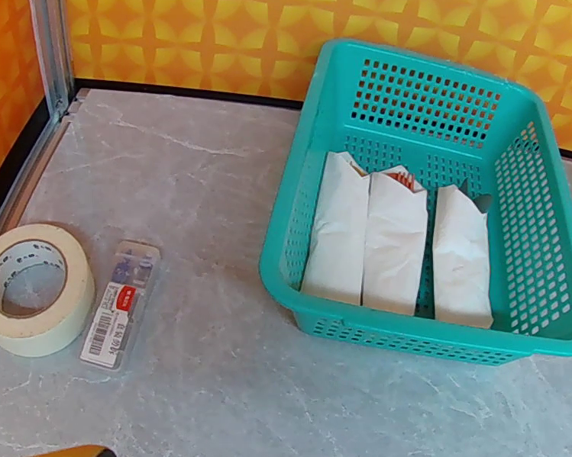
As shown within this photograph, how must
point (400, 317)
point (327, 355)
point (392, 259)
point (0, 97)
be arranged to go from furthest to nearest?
1. point (0, 97)
2. point (392, 259)
3. point (327, 355)
4. point (400, 317)

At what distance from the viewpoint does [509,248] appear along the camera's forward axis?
0.490 m

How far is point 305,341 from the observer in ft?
1.414

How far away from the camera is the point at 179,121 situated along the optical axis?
591 millimetres

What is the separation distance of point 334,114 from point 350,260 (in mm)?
203

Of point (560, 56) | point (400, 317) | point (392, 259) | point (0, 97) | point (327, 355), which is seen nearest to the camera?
point (400, 317)

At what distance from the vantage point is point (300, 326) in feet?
1.405

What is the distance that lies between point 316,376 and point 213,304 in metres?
0.109

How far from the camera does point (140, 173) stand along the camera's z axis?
53.2 centimetres

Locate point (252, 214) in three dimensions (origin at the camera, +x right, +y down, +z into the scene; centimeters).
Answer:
(-3.3, -1.4, 51.2)

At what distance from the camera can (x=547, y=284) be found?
408 millimetres

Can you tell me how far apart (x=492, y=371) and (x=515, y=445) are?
0.242ft

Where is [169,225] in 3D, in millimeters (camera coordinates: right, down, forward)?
(-114, -3, 494)

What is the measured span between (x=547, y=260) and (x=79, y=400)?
16.52 inches

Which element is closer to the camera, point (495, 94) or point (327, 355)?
point (327, 355)

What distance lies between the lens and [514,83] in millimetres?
544

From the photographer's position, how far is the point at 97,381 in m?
0.386

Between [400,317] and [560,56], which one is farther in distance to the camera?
[560,56]

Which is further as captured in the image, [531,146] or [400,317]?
[531,146]

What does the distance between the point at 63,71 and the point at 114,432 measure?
457 millimetres

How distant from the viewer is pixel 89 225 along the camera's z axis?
1.585ft

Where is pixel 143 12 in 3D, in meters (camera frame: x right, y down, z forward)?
(-0.176, -0.257, 0.559)

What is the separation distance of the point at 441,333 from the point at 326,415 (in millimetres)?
124
